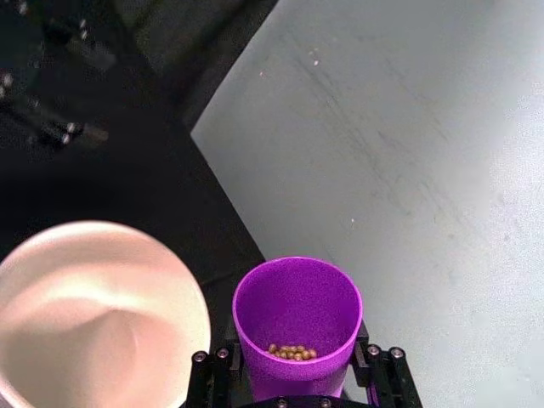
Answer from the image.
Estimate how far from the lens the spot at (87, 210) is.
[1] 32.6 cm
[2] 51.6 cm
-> [1] 32.6 cm
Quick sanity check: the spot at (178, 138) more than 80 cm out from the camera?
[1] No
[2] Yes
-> [1] No
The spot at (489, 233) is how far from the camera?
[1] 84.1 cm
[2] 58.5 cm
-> [2] 58.5 cm
